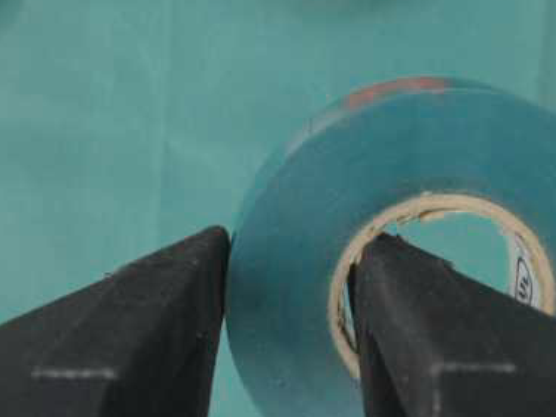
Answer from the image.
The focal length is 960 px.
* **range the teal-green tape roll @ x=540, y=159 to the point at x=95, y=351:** 80 mm
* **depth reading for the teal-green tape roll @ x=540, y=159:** 147 mm
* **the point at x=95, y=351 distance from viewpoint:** 97 mm
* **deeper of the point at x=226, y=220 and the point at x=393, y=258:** the point at x=226, y=220
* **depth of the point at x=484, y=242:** 364 mm
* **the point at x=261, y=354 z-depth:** 151 mm
